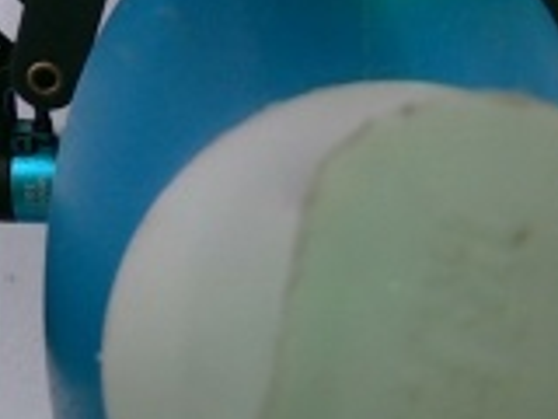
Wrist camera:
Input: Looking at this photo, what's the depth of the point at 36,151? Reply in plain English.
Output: The camera sees the point at 36,151 at a depth of 125 millimeters.
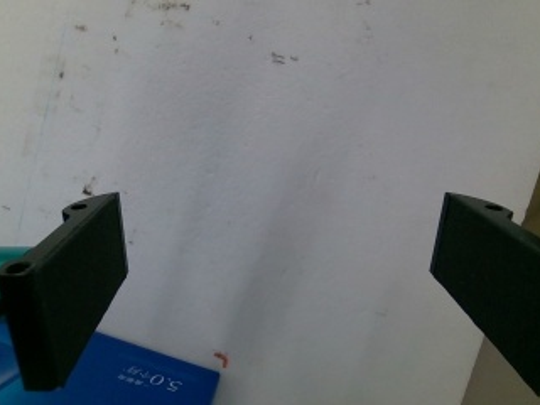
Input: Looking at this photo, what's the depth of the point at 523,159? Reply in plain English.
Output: The camera sees the point at 523,159 at a depth of 218 millimeters.
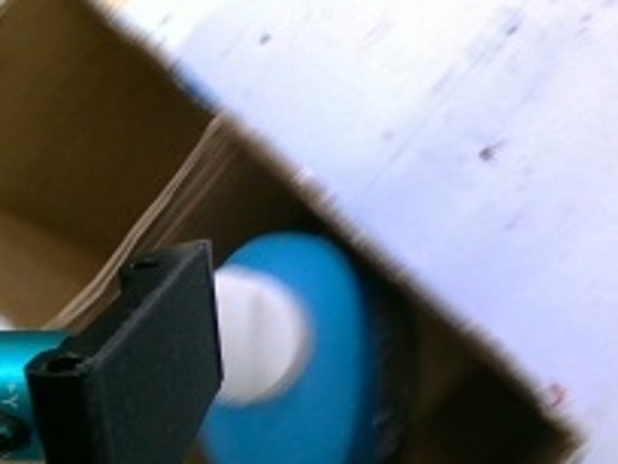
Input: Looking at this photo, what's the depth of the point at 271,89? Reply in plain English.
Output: The camera sees the point at 271,89 at a depth of 407 millimeters.
